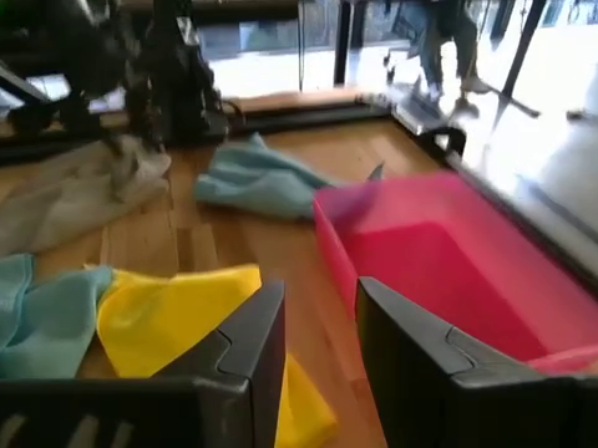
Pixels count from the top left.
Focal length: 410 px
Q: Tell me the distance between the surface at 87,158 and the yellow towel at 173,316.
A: It comes to 33.6 centimetres.
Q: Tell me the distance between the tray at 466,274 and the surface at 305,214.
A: It comes to 20.0 centimetres.
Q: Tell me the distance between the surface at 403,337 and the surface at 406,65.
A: It comes to 355.9 centimetres.
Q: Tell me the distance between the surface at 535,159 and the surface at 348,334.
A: It comes to 256.0 centimetres.
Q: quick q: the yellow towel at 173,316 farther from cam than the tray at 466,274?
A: Nope.
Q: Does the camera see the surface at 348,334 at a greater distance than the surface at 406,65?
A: Nope.
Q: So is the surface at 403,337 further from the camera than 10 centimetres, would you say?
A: Nope.
